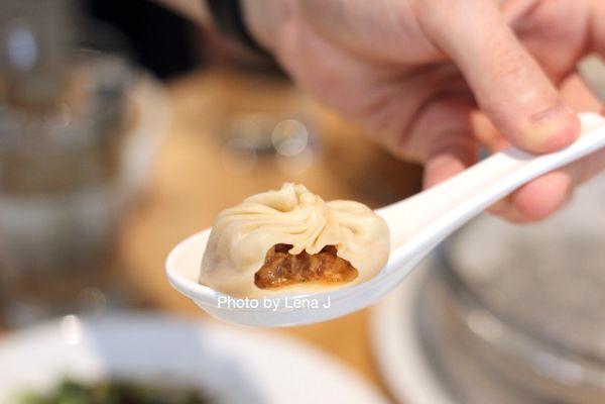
[request] Can you tell how far point [383, 26] is from the camera in m?
[reply] 0.366 m
[request] Can you tell how far the dumpling wrapper is from the camera in m?
[reply] 0.307 m
[request] Can you tell how far point [449, 222] is from the camera in m?
[reply] 0.325 m
[request] Can you tell how far point [599, 242] is from the camera in m?
[reply] 0.453 m
[request] Can you tell how far point [288, 220] is from the camera in m?
[reply] 0.310 m
[request] Could you tell me how far apart point [383, 26] and the dumpling wrapper @ [296, 231] really are in m?
[reply] 0.089 m
[request] Tell me the distance between point [288, 220] and point [599, 242]. Measure in m.
[reply] 0.184 m
